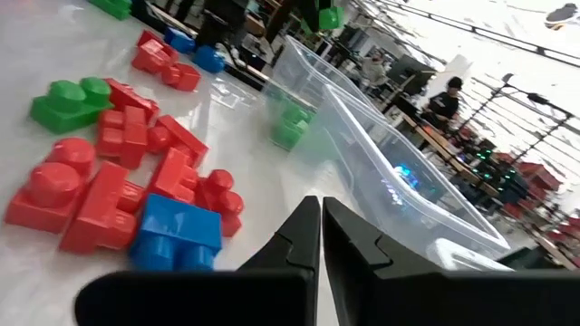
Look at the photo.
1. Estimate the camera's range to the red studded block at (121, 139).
27.0cm
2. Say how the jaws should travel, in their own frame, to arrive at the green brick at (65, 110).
21.4cm to the left, 0.8cm up and 16.8cm forward
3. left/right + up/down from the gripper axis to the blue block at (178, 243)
9.2cm to the left and 7.5cm down
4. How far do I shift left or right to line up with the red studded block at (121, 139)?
16.5cm to the left
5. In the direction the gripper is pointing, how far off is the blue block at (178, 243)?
8.4cm
